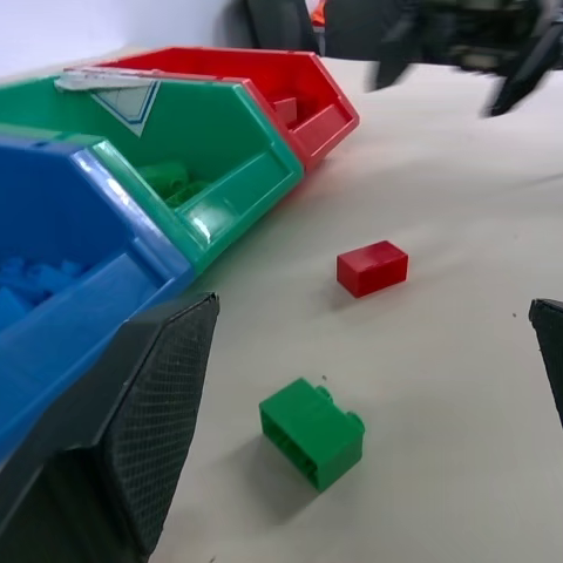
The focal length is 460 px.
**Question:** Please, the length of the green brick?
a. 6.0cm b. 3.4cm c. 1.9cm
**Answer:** b. 3.4cm

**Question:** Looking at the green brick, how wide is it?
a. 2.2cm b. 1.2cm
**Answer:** a. 2.2cm

